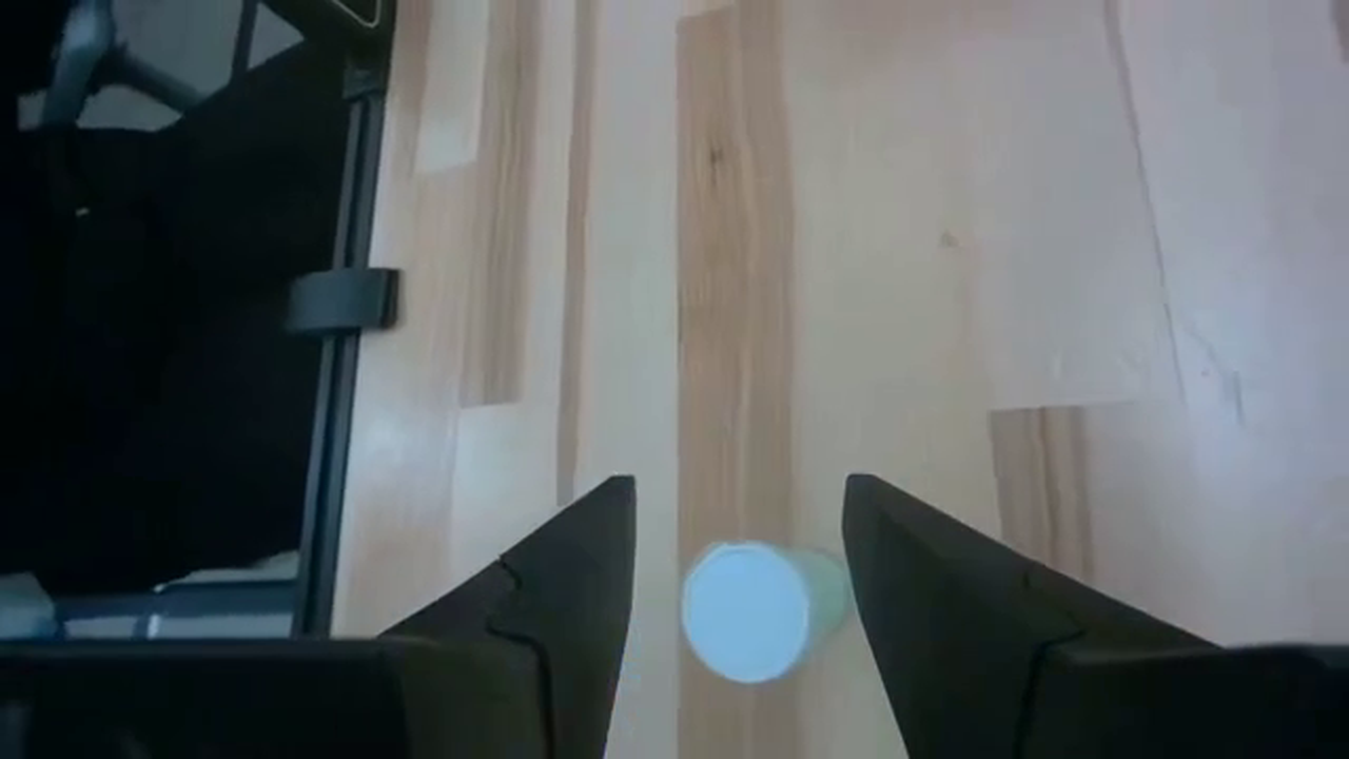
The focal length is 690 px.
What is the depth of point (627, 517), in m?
0.091
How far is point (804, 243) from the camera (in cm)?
22.3
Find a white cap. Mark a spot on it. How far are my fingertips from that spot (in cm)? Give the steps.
Where the fingertips would meet: at (743, 501), depth ≈ 10.9 cm
White cap: at (751, 612), depth ≈ 14.8 cm
Forward = object depth - fingertip depth = 14.8 - 10.9 = 3.9 cm
Right of the fingertips ≈ 0.6 cm
Down from the fingertips ≈ 3.1 cm
Straight-line distance = sqrt(forward^2 + right^2 + down^2) = sqrt(3.9^2 + 0.6^2 + 3.1^2) = 5.0 cm
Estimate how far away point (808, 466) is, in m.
0.209
